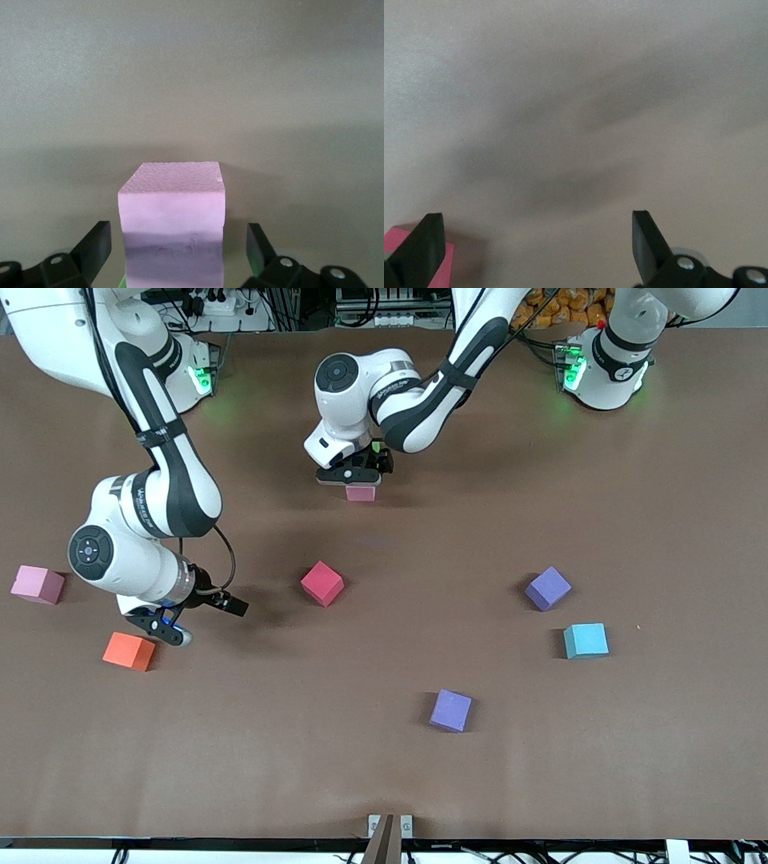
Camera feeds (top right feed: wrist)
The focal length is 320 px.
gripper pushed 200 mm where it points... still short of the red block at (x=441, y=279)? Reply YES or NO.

NO.

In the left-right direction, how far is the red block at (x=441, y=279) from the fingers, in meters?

Probably 0.09 m left.

